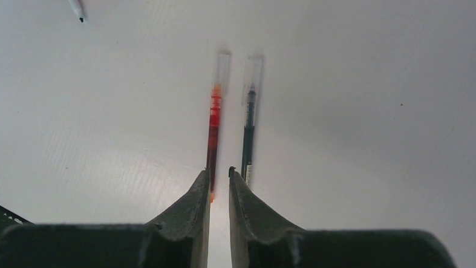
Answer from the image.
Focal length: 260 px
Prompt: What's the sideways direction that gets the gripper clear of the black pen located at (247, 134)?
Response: Left.

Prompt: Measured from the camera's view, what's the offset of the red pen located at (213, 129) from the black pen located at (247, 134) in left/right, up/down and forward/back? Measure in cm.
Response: 3.2 cm to the left, 0.4 cm up, 0.2 cm forward.

